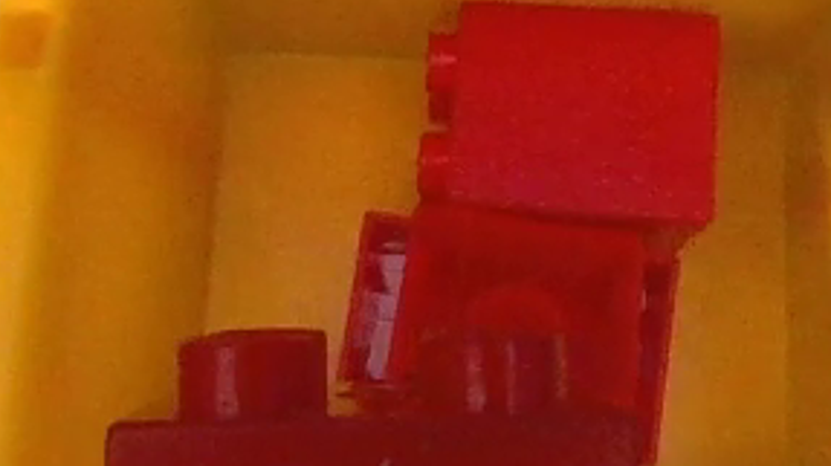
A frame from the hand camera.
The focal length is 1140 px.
* **the red lego brick at x=568, y=111 real width:** 4.2 centimeters.
* **estimated depth of the red lego brick at x=568, y=111:** 16.6 centimeters.
